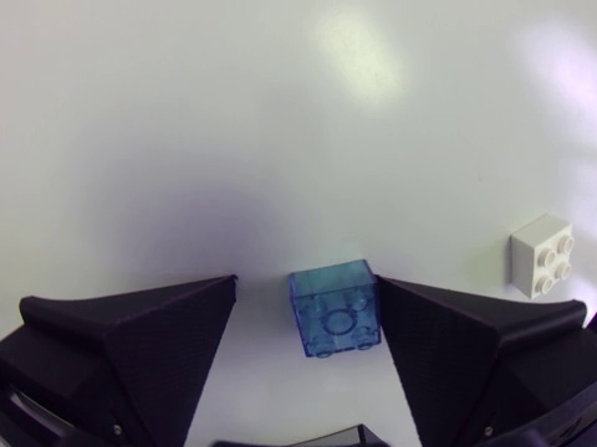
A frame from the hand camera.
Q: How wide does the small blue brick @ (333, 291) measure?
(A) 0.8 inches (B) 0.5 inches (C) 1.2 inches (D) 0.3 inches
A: C
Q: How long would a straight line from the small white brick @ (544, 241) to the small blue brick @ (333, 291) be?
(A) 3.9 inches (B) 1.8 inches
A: A
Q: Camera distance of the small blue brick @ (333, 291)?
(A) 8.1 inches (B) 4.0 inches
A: B
